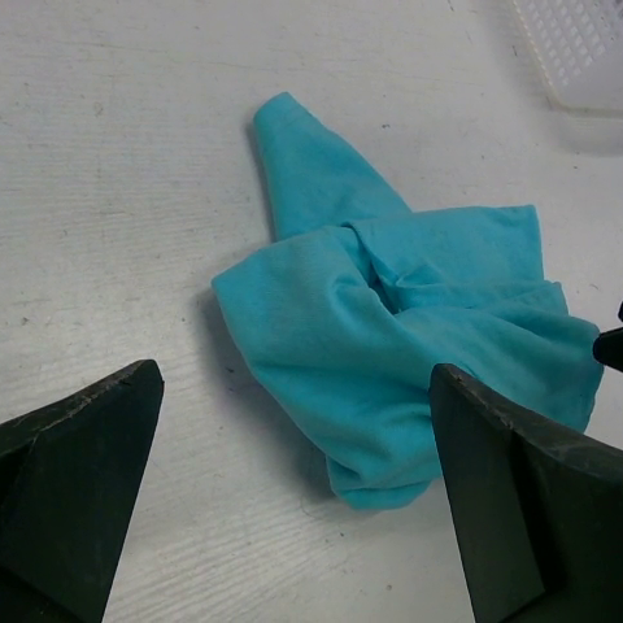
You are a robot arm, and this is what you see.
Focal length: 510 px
If the teal cloth near (471, 308) were shoved to the right across the picture, would it head toward the middle or the edge?
Answer:
the edge
Moving the teal cloth near (471, 308) away from the photo's centre by pushing: which side is the pusher on, right or left?
Answer:
left
